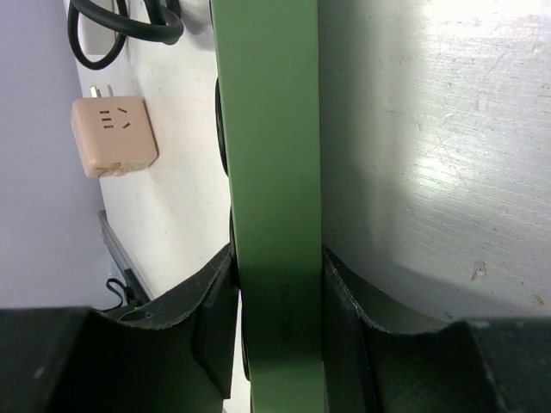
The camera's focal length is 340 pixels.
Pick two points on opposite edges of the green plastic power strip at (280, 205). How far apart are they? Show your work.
Actual size ~ 2.6 cm
Endpoints: (233, 207), (320, 205)
Size in pixels = sqrt((320 - 233)**2 + (207 - 205)**2) = 87 px
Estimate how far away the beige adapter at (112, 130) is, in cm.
28.9
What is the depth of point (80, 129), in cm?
29.0
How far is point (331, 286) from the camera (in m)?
0.10
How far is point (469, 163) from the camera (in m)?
0.09
